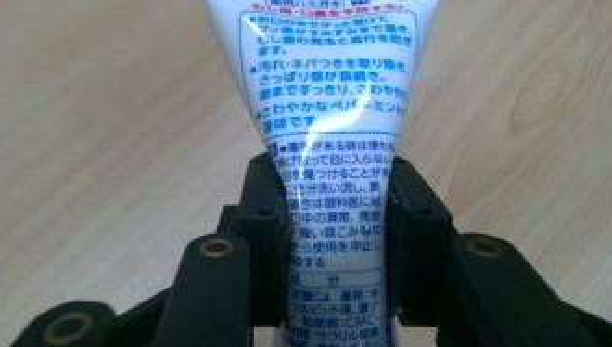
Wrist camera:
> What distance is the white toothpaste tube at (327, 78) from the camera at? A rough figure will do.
9 centimetres
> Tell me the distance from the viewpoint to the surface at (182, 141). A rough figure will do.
17 centimetres
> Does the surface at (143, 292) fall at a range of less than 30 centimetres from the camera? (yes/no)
Yes
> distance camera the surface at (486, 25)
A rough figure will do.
20 centimetres
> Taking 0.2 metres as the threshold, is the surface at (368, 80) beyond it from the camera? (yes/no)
No
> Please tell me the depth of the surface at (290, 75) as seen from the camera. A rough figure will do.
9 centimetres
